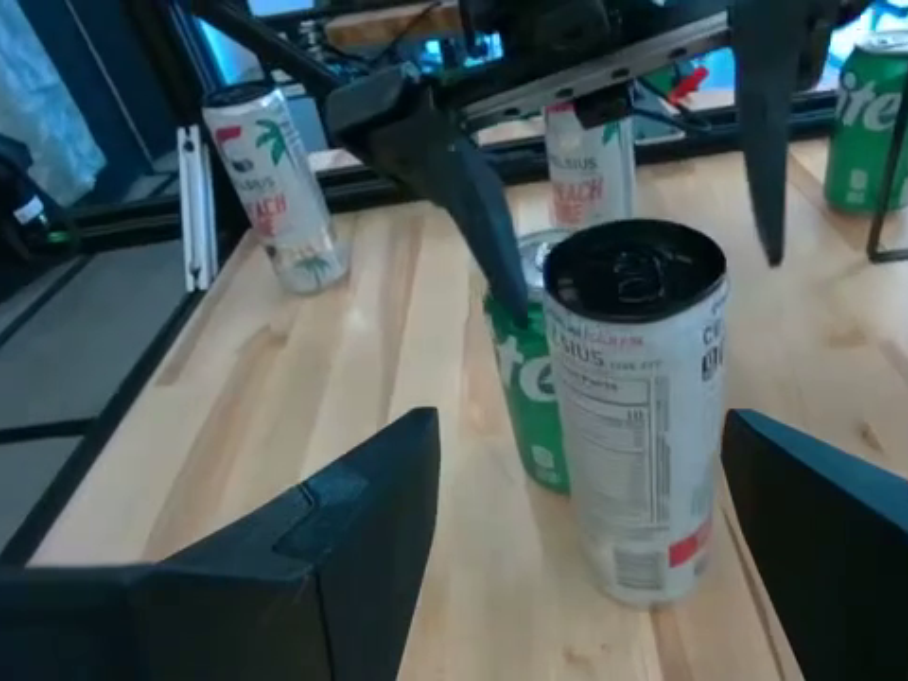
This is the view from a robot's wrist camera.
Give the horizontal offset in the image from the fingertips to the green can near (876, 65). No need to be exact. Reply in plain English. The left/right displacement of the green can near (876, 65) relative to the tool tip is 0.21 meters right.
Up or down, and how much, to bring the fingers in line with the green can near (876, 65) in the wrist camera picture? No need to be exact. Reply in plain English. Seen from the wrist camera, the green can near (876, 65) sits off the gripper axis vertically, at 0.08 meters up.
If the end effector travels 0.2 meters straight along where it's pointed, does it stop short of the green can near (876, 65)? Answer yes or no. Yes.
